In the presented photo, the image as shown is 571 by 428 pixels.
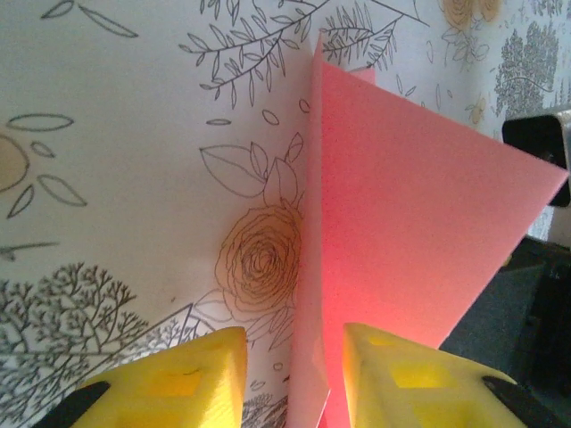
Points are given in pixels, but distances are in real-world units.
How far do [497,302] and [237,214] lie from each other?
10.8cm

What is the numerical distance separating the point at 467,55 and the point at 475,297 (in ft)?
0.47

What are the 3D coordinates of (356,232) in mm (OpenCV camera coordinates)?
(24, 6, 125)

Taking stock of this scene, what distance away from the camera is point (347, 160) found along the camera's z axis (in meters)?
0.12

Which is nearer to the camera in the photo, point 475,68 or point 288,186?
point 288,186

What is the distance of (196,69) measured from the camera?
0.298ft

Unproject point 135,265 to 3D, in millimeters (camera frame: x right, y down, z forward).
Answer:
(-40, 13, 90)

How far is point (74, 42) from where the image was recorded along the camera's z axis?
7.2 centimetres

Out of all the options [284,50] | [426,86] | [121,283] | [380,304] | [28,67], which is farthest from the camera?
[426,86]

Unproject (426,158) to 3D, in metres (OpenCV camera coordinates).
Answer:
(0.046, -0.019, 0.115)

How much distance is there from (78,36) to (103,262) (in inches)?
2.00

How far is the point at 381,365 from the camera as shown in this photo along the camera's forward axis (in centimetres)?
6.8

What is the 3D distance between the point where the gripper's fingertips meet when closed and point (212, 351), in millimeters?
26

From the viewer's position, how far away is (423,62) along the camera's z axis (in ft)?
0.54

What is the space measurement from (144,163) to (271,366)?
0.09m

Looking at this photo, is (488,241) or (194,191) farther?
(488,241)

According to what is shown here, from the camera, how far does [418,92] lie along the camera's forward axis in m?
0.17

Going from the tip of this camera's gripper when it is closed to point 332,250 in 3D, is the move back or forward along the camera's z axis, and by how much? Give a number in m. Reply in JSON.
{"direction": "forward", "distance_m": 0.033}

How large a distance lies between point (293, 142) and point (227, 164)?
0.090 ft

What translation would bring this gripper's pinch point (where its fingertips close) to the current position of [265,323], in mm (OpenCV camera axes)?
(-10, 5, 33)

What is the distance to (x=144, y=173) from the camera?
0.09 meters

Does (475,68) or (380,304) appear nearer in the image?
(380,304)

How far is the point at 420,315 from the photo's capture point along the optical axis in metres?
0.13

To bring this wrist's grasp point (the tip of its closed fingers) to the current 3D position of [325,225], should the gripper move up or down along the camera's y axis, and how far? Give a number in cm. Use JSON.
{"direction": "up", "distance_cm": 3.1}

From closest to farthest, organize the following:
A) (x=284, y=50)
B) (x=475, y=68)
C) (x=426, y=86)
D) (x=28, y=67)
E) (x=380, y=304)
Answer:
(x=28, y=67), (x=284, y=50), (x=380, y=304), (x=426, y=86), (x=475, y=68)

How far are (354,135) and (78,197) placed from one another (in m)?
0.08

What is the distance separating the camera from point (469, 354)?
14.0 centimetres
